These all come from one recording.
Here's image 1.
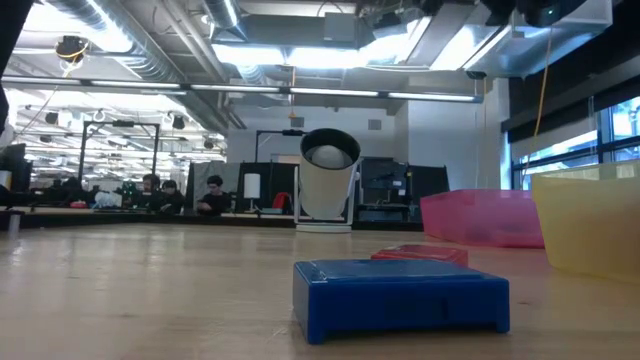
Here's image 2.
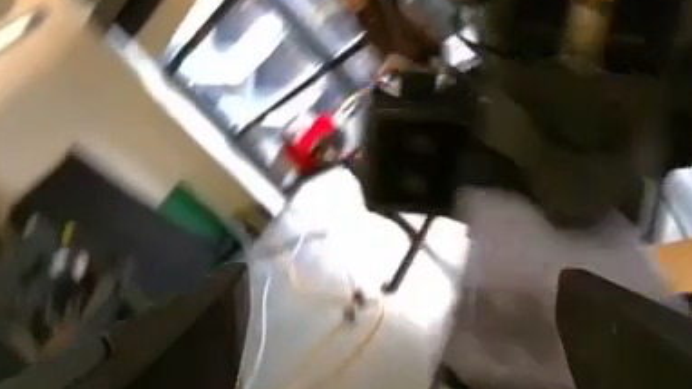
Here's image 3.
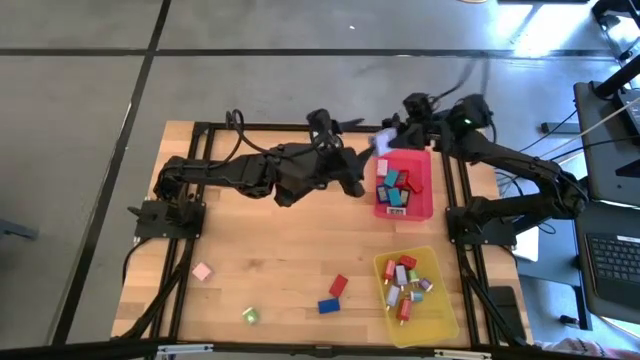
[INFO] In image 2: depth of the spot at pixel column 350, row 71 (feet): 14
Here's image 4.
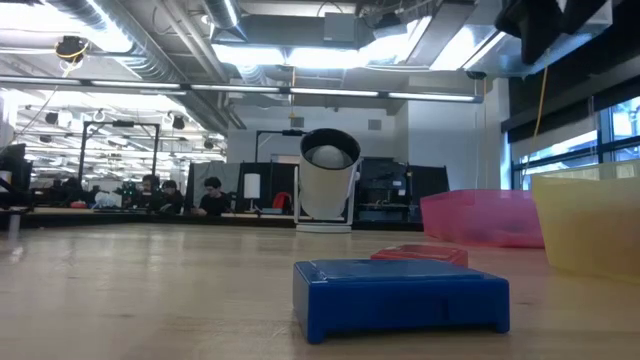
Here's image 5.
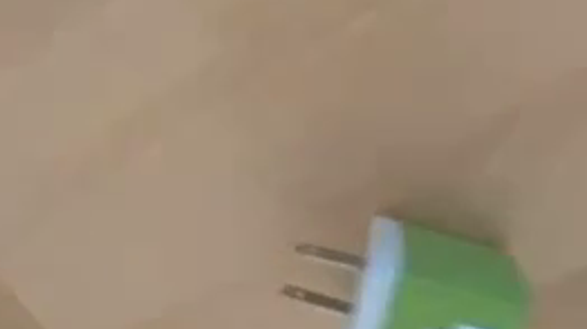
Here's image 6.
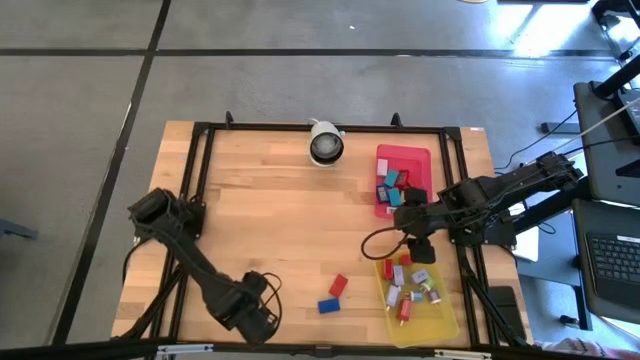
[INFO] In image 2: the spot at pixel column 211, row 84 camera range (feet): 16
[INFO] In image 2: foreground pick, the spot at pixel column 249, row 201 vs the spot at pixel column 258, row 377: spot at pixel column 258, row 377
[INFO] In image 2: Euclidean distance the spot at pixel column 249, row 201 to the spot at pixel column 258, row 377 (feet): 8
